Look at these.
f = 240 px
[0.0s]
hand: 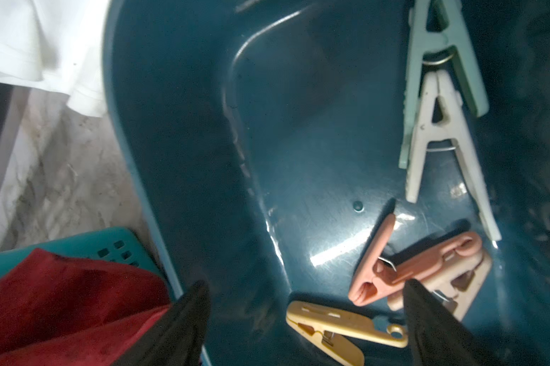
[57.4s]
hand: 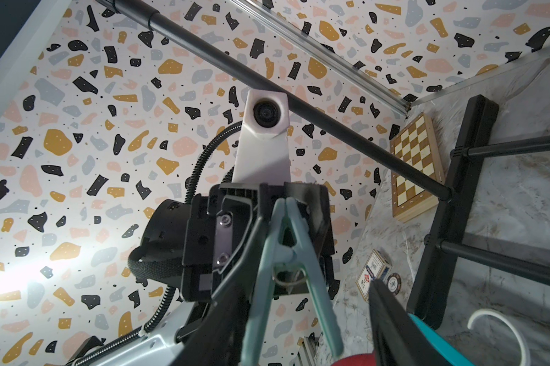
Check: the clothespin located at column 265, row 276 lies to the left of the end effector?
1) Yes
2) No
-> 1) Yes
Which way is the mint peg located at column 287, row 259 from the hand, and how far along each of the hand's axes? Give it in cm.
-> Left by 0.8 centimetres, up by 1.2 centimetres, forward by 0.5 centimetres
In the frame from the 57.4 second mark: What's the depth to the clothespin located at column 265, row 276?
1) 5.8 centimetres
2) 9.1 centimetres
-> 2) 9.1 centimetres
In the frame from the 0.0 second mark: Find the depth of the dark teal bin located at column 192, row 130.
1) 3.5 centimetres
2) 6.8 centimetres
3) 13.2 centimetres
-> 3) 13.2 centimetres
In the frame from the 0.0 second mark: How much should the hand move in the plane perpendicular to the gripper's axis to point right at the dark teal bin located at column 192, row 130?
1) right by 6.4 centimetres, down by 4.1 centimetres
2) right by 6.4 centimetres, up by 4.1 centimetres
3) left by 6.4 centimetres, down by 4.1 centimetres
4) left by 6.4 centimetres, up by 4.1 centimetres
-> 4) left by 6.4 centimetres, up by 4.1 centimetres
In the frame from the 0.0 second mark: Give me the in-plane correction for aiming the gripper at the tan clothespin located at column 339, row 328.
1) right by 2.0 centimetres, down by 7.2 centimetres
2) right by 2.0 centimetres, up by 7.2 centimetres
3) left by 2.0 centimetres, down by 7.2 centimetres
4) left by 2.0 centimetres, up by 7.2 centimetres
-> 1) right by 2.0 centimetres, down by 7.2 centimetres
